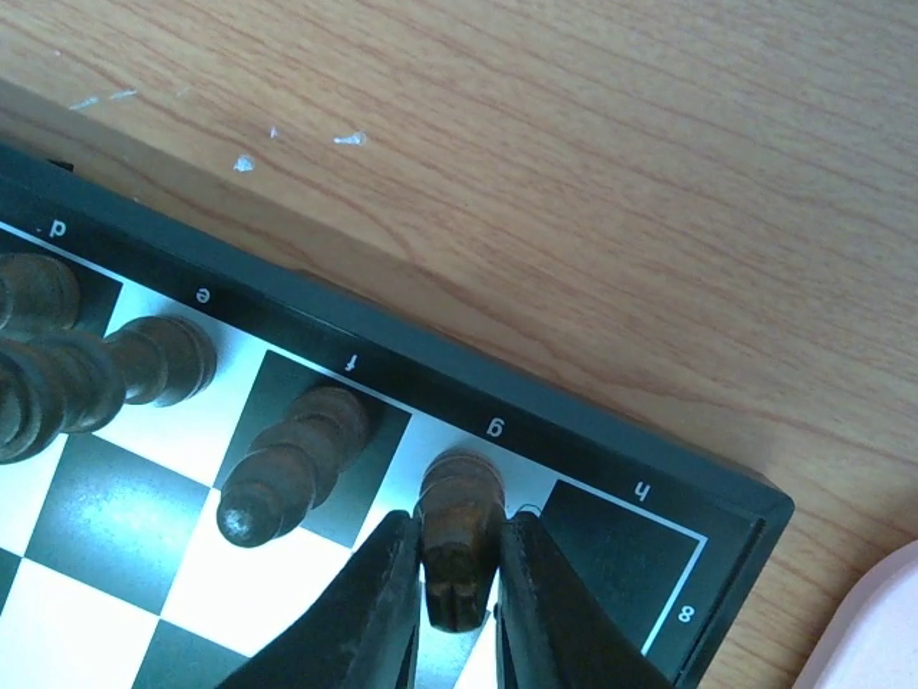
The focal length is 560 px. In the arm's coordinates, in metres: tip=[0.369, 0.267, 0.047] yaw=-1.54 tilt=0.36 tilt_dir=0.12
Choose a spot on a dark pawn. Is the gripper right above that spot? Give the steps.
Dark pawn: pixel (284, 477)
Where the gripper would land: (465, 542)
Gap right in the picture ~ -0.023 m
Gap up in the picture ~ 0.018 m
Picture right, in the arm's axes = (cos(yaw), sin(yaw)) = (cos(-1.54), sin(-1.54)) = (0.031, -1.000)
Picture up, in the arm's axes = (-sin(yaw), cos(yaw)) = (1.000, 0.031)
Move = gap right * picture right + gap up * picture up = -0.023 * (0.031, -1.000) + 0.018 * (1.000, 0.031) = (0.017, 0.024) m
New position = tip + move = (0.369, 0.267) + (0.017, 0.024) = (0.386, 0.291) m
Length of the move = sqrt(0.017**2 + 0.024**2) = 0.029 m
Lined up (within 0.02 m)? 0.029 >= 0.02, so no
